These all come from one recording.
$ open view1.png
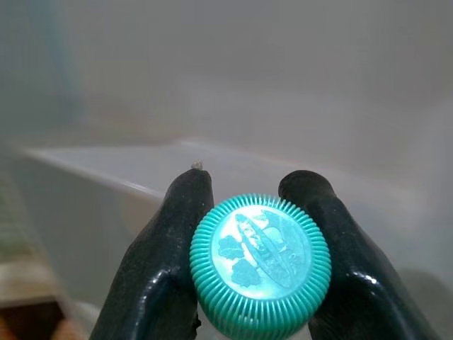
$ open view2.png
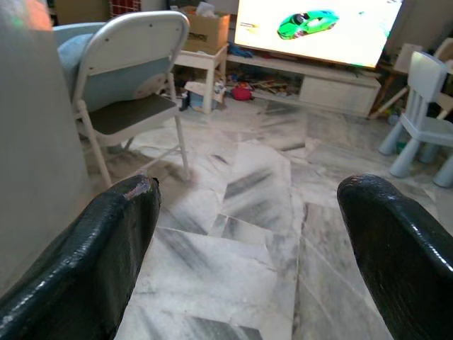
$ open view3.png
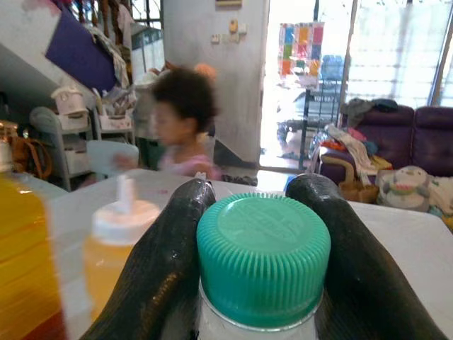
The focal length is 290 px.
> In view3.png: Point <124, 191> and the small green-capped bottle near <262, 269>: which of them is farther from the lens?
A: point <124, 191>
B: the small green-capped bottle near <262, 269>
A
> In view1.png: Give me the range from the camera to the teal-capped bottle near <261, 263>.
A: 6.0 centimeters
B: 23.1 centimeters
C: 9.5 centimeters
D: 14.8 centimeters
A
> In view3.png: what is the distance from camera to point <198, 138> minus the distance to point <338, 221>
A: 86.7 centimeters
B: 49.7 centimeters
A
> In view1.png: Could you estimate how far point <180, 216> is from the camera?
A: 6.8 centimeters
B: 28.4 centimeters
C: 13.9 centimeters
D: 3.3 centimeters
A
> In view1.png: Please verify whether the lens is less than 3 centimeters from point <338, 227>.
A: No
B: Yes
A
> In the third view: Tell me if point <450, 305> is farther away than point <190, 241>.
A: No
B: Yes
B
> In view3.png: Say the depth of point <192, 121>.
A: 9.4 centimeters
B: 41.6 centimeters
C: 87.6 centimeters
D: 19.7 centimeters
C
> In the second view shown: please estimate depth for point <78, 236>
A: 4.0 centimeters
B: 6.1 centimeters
B
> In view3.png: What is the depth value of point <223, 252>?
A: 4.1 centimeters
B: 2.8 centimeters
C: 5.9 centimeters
C
